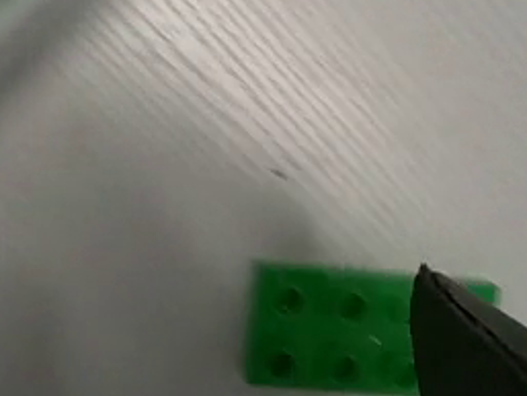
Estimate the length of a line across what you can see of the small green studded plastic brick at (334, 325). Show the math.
Physical size ~ 3.0 cm
Edges: (330, 388), (338, 269)
Size in pixels = sqrt((338 - 330)**2 + (388 - 269)**2) = 119 px
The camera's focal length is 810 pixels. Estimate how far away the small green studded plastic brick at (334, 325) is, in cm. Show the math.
Distance from the camera = focal length * physical size / size in pixels = 810 * 3.0 / 119 = 20.4 cm
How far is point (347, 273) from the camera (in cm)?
20.4
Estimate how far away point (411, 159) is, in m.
0.212
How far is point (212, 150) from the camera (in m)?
0.208
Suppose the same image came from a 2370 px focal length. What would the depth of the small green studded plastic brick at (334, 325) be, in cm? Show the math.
Distance from the camera = focal length * physical size / size in pixels = 2370 * 3.0 / 119 = 59.7 cm
